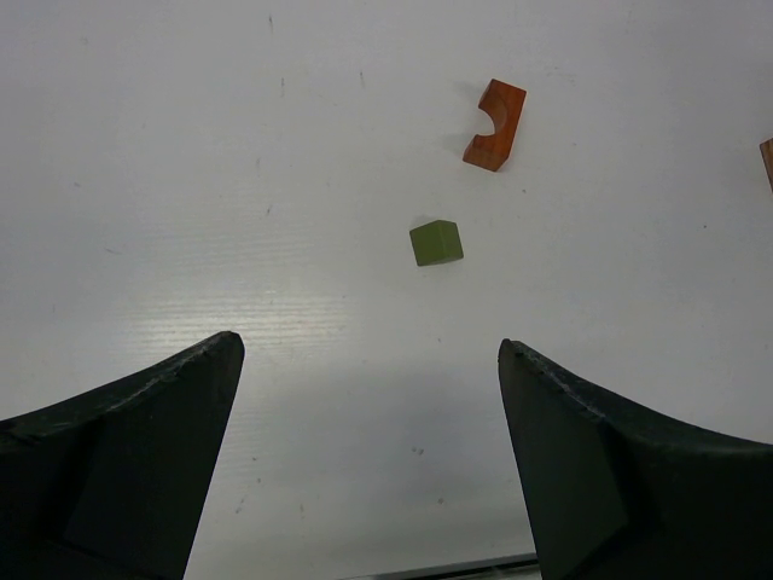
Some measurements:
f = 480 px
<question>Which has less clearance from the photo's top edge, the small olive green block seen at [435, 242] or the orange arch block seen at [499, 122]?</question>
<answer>The orange arch block</answer>
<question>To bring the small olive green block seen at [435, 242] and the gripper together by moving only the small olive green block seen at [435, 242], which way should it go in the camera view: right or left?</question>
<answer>Left</answer>
